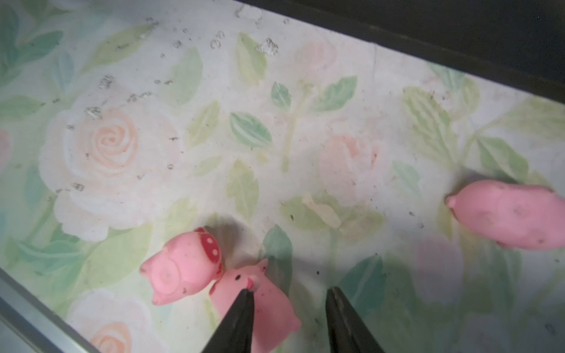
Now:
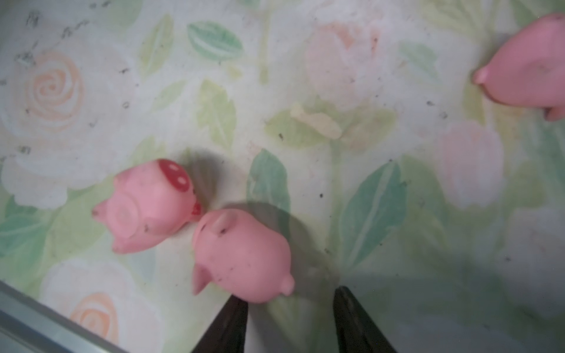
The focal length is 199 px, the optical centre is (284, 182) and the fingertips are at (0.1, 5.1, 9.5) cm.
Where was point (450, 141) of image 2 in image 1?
[424, 247]
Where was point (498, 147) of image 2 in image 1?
[460, 259]
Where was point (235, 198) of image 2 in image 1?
[248, 260]
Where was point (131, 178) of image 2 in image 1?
[177, 248]
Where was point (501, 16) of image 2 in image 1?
[471, 156]
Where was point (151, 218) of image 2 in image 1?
[189, 282]
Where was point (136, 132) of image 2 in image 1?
[175, 191]
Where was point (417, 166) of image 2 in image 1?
[396, 262]
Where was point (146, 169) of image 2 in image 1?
[191, 244]
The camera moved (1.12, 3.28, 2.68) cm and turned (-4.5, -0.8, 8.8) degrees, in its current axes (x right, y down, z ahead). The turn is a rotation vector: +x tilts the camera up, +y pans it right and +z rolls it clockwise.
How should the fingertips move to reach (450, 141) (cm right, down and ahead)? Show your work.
In image 1: (424, 247)
Lens distortion: small, but non-square pixels can throw off triangulation
Estimated depth ~ 9.6 cm
Right of the camera = (x - centre x) * depth / focal length = (450 - 284) * 9.6 / 199 = 8.0 cm
Down from the camera = (y - centre y) * depth / focal length = (141 - 182) * 9.6 / 199 = -2.0 cm
From the fingertips = (right, down, depth) - fingertips = (8.0, -2.0, 9.6) - (0.1, 5.1, 9.5) = (7.9, -7.1, 0.1) cm
Between the fingers? no
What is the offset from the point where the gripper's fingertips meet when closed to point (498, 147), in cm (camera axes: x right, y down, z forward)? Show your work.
In image 1: (460, 259)
Lens distortion: small, but non-square pixels can throw off triangulation
Estimated depth ~ 9.4 cm
Right of the camera = (x - centre x) * depth / focal length = (498 - 284) * 9.4 / 199 = 10.1 cm
Down from the camera = (y - centre y) * depth / focal length = (147 - 182) * 9.4 / 199 = -1.7 cm
From the fingertips = (right, down, depth) - fingertips = (10.1, -1.7, 9.4) - (0.1, 5.1, 9.5) = (10.0, -6.8, -0.1) cm
Between the fingers? no
